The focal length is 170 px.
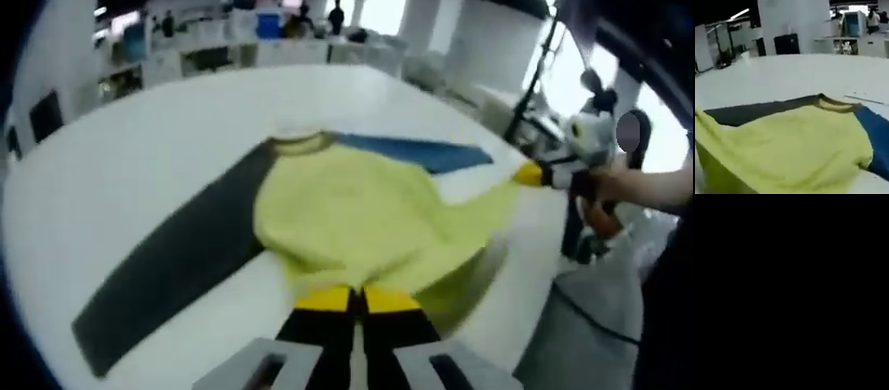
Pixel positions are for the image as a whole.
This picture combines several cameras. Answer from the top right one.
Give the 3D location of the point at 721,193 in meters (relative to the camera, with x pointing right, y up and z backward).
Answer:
(-0.131, -0.158, -0.245)

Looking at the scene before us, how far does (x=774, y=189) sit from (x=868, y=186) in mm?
144

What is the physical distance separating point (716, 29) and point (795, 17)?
4377 millimetres

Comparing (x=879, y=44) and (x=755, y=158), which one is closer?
(x=755, y=158)

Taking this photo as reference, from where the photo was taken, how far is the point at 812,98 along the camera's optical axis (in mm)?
510

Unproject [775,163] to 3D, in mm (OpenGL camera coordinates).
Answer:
(-32, -118, -290)

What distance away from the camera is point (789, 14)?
282.5 centimetres

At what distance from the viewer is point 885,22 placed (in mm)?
5393

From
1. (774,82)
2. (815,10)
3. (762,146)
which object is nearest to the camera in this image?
(762,146)

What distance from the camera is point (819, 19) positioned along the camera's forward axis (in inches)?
120.07

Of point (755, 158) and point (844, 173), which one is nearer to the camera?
point (844, 173)

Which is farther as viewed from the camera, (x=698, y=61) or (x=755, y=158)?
(x=698, y=61)

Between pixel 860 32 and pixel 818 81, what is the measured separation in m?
1.871

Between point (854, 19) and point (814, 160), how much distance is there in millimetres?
2374

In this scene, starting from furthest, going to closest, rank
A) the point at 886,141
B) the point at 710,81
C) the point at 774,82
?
the point at 710,81 → the point at 774,82 → the point at 886,141

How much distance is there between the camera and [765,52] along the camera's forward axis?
3639 millimetres

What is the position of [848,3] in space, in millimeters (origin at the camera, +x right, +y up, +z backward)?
(2000, 3743, -5722)

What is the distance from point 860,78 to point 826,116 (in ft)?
1.035

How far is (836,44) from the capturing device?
324.3cm

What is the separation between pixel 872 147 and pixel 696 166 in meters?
0.388

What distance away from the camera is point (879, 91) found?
0.500m

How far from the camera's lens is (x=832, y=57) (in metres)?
1.078

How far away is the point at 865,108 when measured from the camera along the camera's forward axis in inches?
16.25
